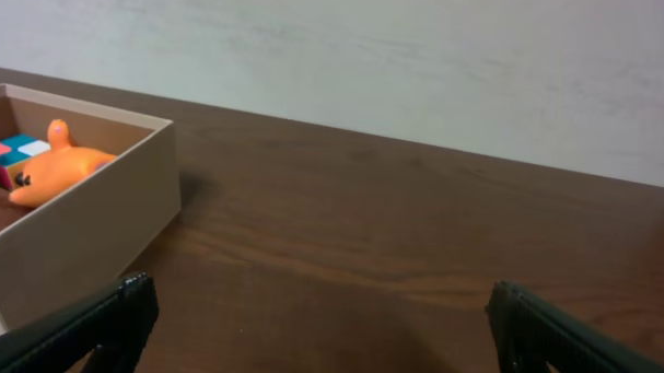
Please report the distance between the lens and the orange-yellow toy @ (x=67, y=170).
0.264 m.
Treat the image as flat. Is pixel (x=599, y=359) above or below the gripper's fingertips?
Below.
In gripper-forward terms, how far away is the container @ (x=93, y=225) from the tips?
0.143 m.
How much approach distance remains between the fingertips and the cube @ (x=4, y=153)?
0.238 m.
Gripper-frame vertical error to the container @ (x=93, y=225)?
Down: 0.068 m.
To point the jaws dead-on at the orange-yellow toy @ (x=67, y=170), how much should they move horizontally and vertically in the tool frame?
Left: 0.191 m, down: 0.036 m.
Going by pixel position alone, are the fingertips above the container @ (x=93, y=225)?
No.
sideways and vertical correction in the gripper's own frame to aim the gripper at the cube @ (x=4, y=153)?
Left: 0.301 m, down: 0.049 m.
